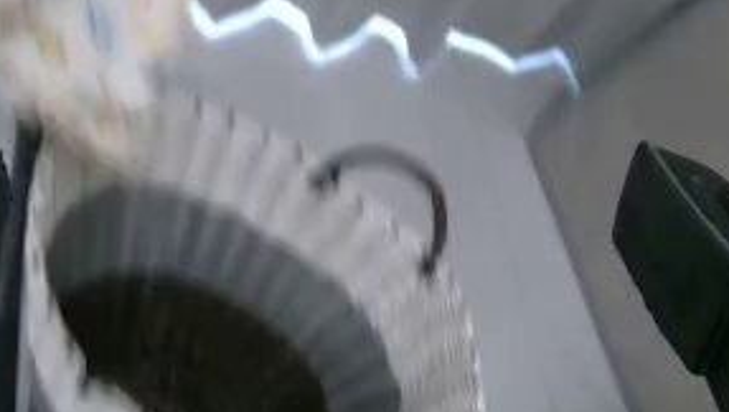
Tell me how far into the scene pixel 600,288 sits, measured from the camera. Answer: About 151.1 centimeters from the camera.
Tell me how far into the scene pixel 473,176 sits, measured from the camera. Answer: About 156.7 centimeters from the camera.
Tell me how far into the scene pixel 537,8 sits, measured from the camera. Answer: About 164.4 centimeters from the camera.
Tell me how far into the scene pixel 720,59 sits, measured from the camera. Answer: About 137.6 centimeters from the camera.
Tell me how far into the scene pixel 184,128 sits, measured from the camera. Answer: About 82.0 centimeters from the camera.
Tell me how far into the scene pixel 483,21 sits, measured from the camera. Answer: About 165.3 centimeters from the camera.
